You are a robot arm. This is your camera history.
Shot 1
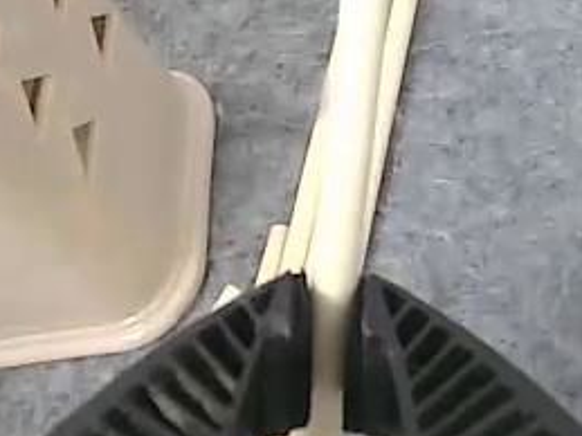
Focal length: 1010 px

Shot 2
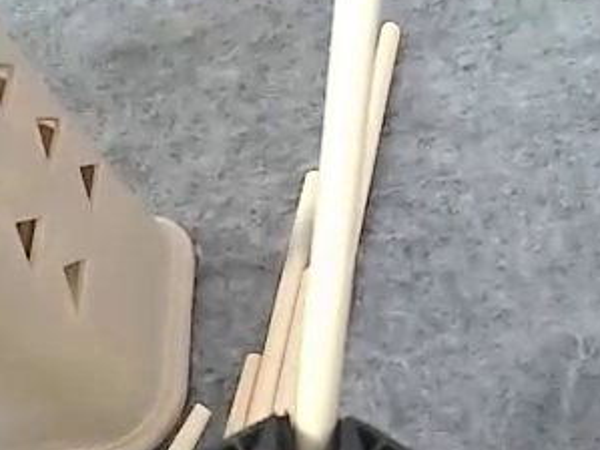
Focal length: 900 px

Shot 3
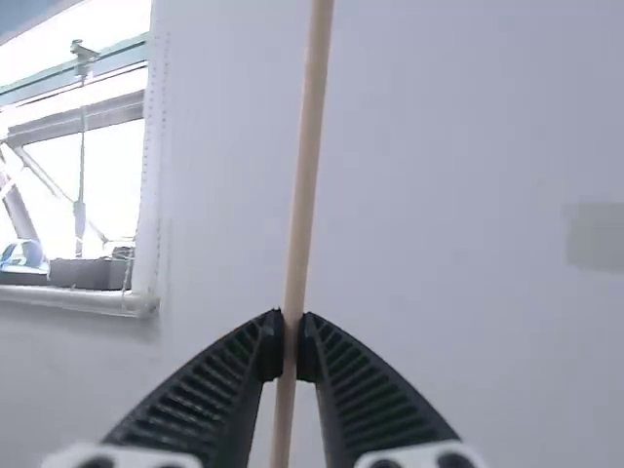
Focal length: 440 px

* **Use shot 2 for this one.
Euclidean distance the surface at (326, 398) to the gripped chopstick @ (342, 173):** 3.3 cm
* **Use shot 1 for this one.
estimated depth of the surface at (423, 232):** 21.5 cm
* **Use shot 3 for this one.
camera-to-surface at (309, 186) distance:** 12.3 cm
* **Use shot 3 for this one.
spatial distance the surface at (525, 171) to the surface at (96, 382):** 68.2 cm
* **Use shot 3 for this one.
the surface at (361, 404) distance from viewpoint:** 8.9 cm
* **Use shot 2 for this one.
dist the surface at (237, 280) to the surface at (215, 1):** 11.4 cm
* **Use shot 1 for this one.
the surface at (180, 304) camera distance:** 22.6 cm
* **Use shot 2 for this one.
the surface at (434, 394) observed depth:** 20.1 cm
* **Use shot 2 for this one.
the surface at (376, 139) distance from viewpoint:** 24.8 cm
